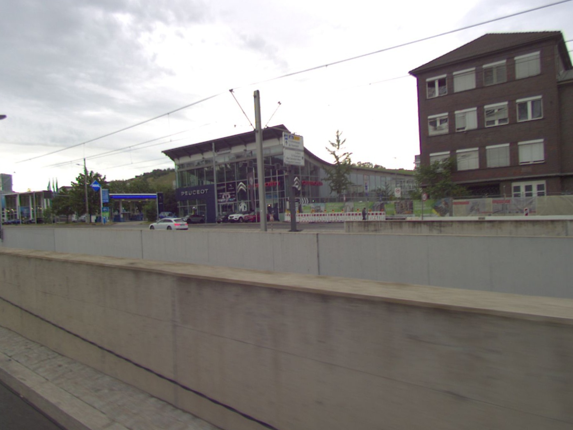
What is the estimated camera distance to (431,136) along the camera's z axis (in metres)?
43.7

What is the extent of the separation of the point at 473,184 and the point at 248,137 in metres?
29.2

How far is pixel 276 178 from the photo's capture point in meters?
55.9

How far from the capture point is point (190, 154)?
213 ft

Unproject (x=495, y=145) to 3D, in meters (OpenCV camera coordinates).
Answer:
(19.75, -6.42, 40.07)

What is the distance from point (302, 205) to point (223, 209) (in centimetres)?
1824

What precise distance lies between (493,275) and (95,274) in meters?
20.2

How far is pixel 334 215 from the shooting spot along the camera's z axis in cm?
4538

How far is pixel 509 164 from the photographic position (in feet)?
130

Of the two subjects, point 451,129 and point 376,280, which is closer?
point 376,280

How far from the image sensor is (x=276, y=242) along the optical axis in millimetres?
14320

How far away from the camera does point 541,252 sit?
959cm

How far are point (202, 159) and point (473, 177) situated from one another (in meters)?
38.9

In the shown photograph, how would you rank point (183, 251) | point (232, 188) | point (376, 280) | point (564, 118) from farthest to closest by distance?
point (232, 188) > point (564, 118) > point (183, 251) > point (376, 280)

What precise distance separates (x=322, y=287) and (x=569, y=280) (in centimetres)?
643

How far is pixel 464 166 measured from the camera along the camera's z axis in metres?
41.8

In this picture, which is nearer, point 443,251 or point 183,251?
point 443,251

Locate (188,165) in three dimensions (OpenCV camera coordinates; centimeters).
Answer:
(-1607, -778, 6602)

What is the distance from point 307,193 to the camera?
62.4 m

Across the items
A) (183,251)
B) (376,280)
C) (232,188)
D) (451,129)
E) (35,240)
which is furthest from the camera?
(232,188)

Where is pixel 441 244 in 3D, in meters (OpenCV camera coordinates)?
(4.01, 0.76, 10.92)

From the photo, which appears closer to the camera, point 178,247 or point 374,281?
point 374,281

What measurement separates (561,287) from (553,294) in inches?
9.2
